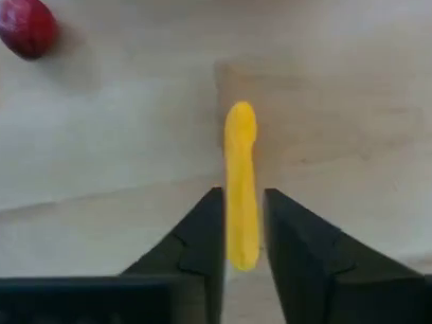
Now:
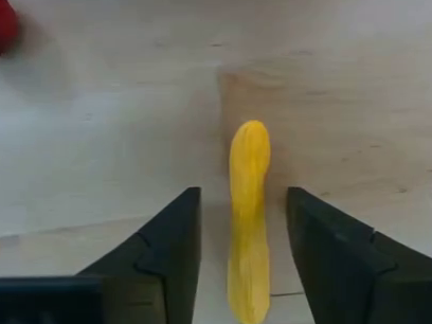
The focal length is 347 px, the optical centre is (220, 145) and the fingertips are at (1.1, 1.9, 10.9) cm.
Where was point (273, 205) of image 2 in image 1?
[260, 171]
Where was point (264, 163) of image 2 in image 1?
[251, 138]
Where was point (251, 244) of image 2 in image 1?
[243, 201]
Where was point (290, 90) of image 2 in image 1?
[273, 78]
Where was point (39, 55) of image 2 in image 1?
[74, 55]
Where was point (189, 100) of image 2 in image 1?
[192, 88]
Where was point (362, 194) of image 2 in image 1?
[332, 160]
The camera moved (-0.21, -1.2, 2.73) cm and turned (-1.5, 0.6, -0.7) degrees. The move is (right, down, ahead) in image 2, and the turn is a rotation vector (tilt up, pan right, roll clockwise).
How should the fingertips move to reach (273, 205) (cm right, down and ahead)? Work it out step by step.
In image 1: (260, 171)
Lens distortion: small
With the camera's turn undone = (260, 171) rotated by (1.5, -0.6, 0.7) degrees = (256, 162)
Parallax in y = 162 - 205 = -43 px
Pixels from centre = 162 - 145 = 17 px
Depth = (focal length × move down - pixels from centre × move ahead) / parallax = (347 × (-1.2) - 17 × 2.73) / (-43) = (-416.4 - 46.41) / (-43) = -462.81 / (-43) = 10.8 cm
Right of the camera = (x - centre x) × depth / focal length = (273 - 220) × 10.8 / 347 = 1.6 cm
Down from the camera = (y - centre y) × depth / focal length = (205 - 145) × 10.8 / 347 = 1.9 cm
Offset = (right, down, depth) - fingertips = (1.6, 1.9, 10.8) - (1.1, 1.9, 10.9) = (0.5, 0.0, -0.1) cm
Is that point where the fingertips would close? yes
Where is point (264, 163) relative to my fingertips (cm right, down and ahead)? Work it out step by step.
In image 1: (251, 138)
Lens distortion: small
With the camera's turn undone = (251, 138) rotated by (1.5, -0.6, 0.7) degrees = (248, 129)
Parallax in y = 129 - 163 = -34 px
Pixels from centre = 129 - 145 = -16 px
Depth = (focal length × move down - pixels from centre × move ahead) / parallax = (347 × (-1.2) - (-16) × 2.73) / (-34) = (-416.4 - (-43.68)) / (-34) = -372.72 / (-34) = 11.0 cm
Right of the camera = (x - centre x) × depth / focal length = (264 - 220) × 11.0 / 347 = 1.4 cm
Down from the camera = (y - centre y) × depth / focal length = (163 - 145) × 11.0 / 347 = 0.6 cm
Offset = (right, down, depth) - fingertips = (1.4, 0.6, 11.0) - (1.1, 1.9, 10.9) = (0.3, -1.3, 0.1) cm
Is that point where the fingertips would close? maybe
